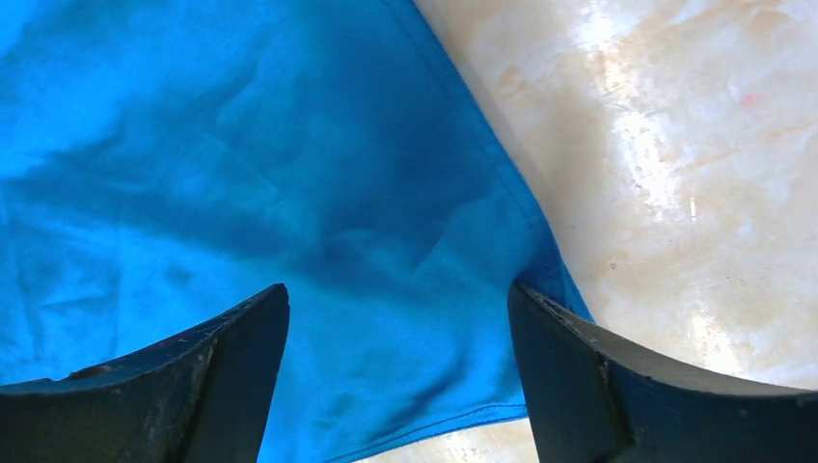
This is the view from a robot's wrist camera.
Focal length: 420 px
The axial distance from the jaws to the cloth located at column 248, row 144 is 4.2 cm.
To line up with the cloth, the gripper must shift left.
